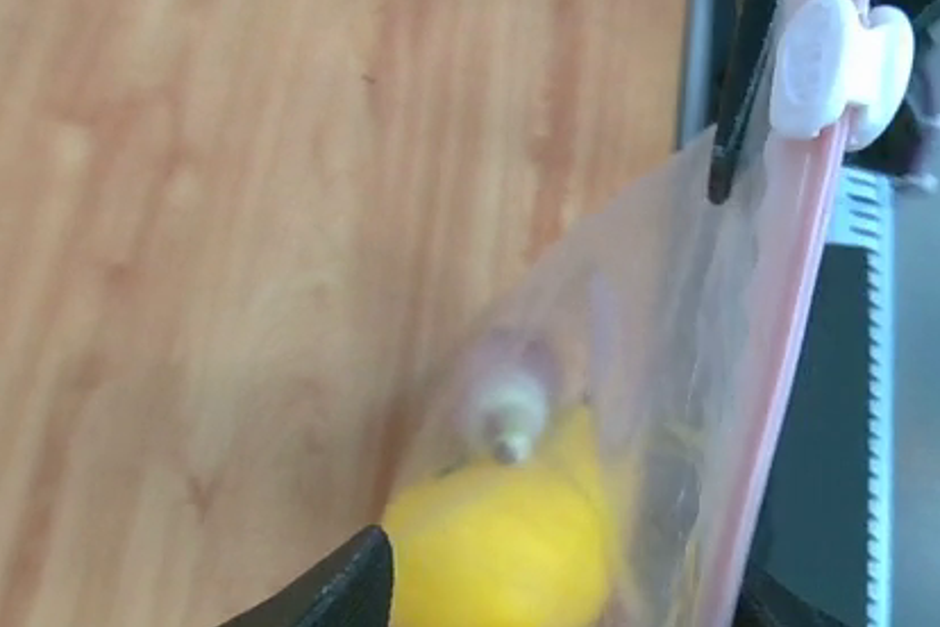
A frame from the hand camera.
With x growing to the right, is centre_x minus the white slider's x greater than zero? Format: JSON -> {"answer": "no"}
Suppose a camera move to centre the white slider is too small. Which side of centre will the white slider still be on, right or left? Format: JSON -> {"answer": "right"}
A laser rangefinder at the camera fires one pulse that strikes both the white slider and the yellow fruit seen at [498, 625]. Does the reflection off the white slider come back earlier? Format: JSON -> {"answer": "yes"}
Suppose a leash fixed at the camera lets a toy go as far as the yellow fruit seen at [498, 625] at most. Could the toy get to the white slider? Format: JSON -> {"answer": "yes"}
